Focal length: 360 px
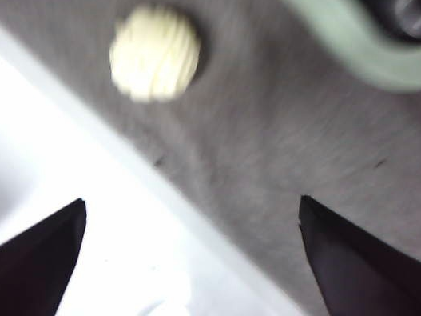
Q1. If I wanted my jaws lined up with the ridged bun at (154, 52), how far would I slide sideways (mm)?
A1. Left 23 mm.

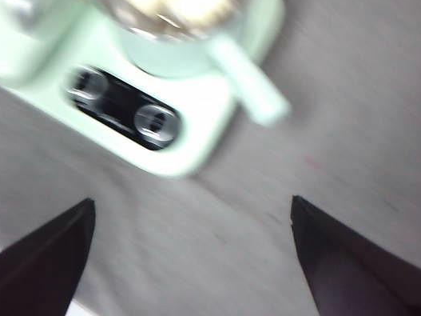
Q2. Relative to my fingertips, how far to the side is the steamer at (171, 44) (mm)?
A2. Left 19 mm.

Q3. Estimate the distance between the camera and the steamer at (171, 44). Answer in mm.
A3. 308 mm.

